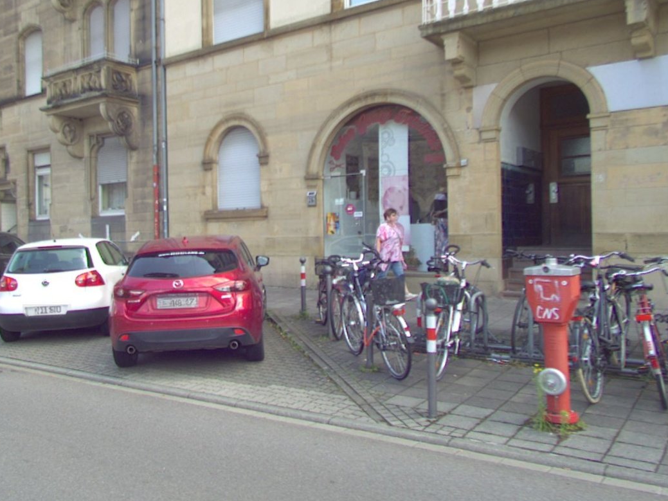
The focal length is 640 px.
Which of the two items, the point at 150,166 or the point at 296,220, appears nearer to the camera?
the point at 296,220

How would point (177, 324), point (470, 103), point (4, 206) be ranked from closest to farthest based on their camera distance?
point (177, 324) → point (470, 103) → point (4, 206)

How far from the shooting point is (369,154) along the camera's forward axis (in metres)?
15.2

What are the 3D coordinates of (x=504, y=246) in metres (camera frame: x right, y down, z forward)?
(2.83, -0.07, 11.53)

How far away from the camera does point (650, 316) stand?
558 centimetres

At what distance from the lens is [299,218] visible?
13.3 meters

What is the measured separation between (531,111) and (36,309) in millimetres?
9728

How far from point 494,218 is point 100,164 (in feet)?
35.4

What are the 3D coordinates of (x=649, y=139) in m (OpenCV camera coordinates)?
(4.49, -1.58, 10.17)

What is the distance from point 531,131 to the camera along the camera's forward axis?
13099 millimetres

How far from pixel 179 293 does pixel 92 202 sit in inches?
449

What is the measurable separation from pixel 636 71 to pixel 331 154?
18.1 feet

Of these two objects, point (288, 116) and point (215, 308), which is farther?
point (288, 116)

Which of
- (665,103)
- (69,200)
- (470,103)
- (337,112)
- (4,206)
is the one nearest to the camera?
(665,103)

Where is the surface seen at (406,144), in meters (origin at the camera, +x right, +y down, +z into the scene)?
(1.32, -1.96, 12.56)

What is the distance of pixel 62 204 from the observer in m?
17.5

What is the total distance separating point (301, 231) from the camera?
13.3 meters

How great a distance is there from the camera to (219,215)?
46.9 ft

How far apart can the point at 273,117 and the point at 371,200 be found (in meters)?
3.22

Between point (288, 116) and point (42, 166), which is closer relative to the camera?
point (288, 116)

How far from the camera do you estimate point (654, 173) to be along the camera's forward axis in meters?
10.2

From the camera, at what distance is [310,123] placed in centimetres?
1310

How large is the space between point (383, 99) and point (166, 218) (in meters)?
6.19
